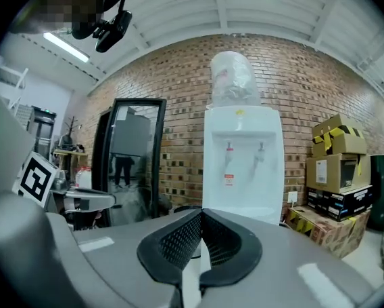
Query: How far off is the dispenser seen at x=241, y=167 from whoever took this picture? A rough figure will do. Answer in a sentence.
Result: It's roughly 348 mm from the lens.
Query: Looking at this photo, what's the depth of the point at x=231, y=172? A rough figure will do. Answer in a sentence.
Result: It's 356 mm away.
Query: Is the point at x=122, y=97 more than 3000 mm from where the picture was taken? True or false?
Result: False
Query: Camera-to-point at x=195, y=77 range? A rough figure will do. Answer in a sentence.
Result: I'd say 935 mm.
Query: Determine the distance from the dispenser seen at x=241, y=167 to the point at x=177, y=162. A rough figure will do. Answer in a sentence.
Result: My estimate is 598 mm.
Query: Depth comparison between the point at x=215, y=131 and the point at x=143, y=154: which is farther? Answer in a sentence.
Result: The point at x=143, y=154 is further.
